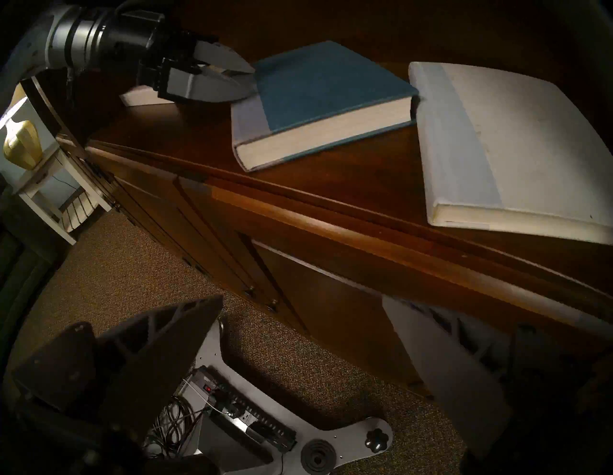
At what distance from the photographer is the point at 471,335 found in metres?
0.062

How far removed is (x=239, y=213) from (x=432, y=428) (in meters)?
0.848

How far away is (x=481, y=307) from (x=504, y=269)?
0.028 meters

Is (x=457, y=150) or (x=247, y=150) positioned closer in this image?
(x=457, y=150)

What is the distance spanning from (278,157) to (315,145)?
0.106 feet

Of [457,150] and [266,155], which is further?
[266,155]

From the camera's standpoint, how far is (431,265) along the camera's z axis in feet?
0.439

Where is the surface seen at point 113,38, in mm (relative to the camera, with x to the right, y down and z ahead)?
(-179, -186, 159)

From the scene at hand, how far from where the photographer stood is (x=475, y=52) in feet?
0.757

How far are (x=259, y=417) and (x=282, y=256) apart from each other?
618mm

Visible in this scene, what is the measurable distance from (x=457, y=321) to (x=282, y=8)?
0.463 meters

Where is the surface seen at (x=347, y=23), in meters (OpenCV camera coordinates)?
(0.065, -0.306, 0.288)

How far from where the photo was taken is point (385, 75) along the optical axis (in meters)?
0.201

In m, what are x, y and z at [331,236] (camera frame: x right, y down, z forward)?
(0.020, 0.001, 0.164)

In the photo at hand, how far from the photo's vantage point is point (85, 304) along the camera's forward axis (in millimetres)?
1120

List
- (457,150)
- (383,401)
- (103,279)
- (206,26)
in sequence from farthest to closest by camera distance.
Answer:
1. (103,279)
2. (383,401)
3. (206,26)
4. (457,150)

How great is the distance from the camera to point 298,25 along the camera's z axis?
0.323 m

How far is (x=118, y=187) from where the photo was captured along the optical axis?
0.487 m

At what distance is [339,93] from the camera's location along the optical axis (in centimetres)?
19.4

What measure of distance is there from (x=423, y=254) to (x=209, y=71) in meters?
0.241

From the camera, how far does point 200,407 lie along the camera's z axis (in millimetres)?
649

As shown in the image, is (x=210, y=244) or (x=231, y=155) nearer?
(x=231, y=155)

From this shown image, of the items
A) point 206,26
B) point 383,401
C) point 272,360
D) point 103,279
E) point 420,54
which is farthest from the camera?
point 103,279
